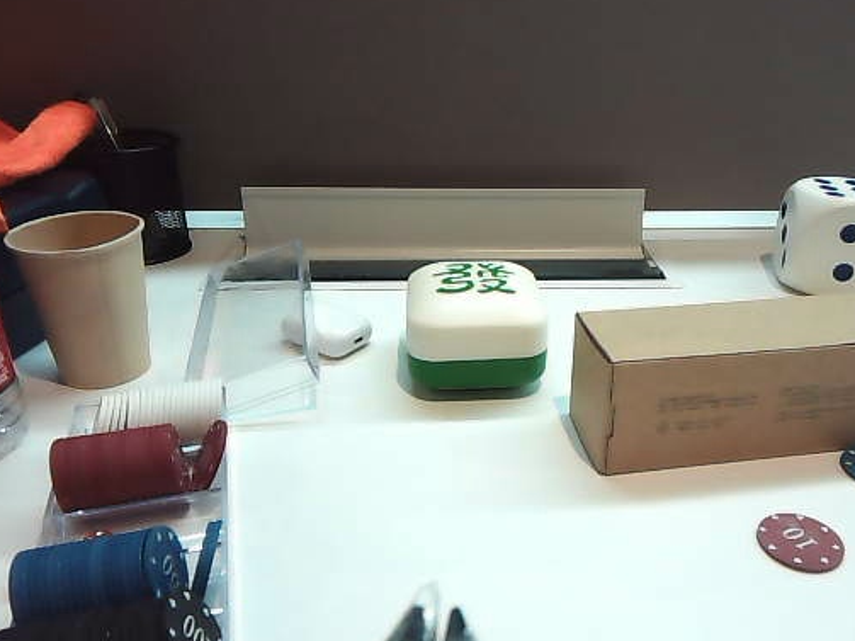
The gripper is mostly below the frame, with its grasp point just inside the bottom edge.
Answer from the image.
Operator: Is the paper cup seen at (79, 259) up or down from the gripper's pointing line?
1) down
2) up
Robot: 1
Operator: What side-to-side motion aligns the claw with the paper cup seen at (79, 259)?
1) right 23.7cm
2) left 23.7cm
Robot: 2
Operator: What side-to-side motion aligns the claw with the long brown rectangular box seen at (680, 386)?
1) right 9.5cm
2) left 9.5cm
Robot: 1
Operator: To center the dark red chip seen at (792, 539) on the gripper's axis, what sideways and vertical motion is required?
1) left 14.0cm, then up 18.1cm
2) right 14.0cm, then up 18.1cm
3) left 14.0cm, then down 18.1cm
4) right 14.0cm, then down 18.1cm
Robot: 4
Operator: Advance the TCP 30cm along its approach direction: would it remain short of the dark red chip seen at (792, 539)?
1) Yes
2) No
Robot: 2
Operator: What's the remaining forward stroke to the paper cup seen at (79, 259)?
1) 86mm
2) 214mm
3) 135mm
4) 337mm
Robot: 4
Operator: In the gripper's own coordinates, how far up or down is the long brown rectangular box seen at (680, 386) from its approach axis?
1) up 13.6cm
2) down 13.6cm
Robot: 2
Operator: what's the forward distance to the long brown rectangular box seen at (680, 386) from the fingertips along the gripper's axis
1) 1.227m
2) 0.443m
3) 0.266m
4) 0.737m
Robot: 3
